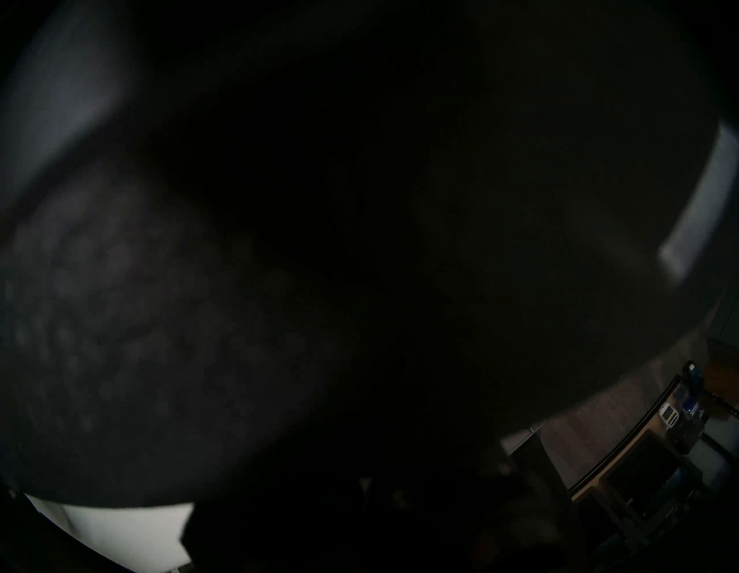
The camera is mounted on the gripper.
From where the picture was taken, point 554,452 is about 46.0 inches away.
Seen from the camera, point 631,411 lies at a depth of 44.3 inches.
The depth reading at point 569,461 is 46.4 inches.
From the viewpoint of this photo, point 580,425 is 44.9 inches away.
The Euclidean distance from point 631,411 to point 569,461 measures 16.0 inches.
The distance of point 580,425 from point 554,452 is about 7.1 inches.
